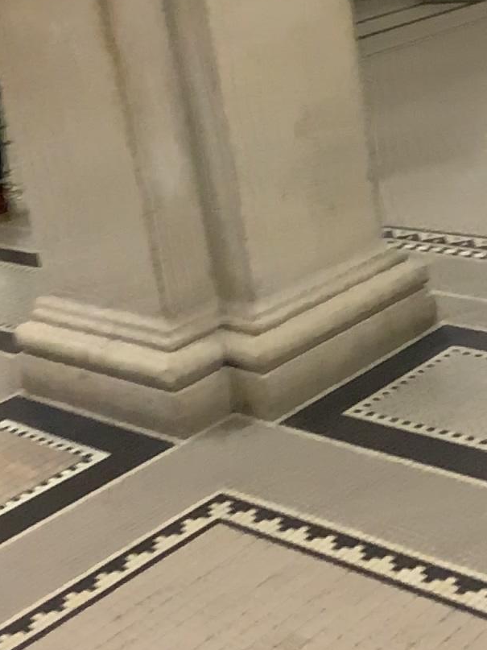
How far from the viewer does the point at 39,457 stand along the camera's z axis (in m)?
3.39

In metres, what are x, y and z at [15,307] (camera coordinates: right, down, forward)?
(-0.81, -0.07, 4.69)

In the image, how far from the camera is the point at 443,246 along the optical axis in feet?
14.4

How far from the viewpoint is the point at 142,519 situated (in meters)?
2.98

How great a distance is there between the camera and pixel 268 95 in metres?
3.31

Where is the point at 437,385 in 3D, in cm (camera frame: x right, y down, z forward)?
(51, 16, 336)

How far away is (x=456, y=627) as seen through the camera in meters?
2.36

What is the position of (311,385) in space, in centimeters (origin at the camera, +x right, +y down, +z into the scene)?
(18, 16, 345)

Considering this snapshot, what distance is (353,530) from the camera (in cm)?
275

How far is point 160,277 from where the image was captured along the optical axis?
11.2ft

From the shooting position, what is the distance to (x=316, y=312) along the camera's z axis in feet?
11.3

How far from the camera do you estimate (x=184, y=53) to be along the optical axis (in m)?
3.18
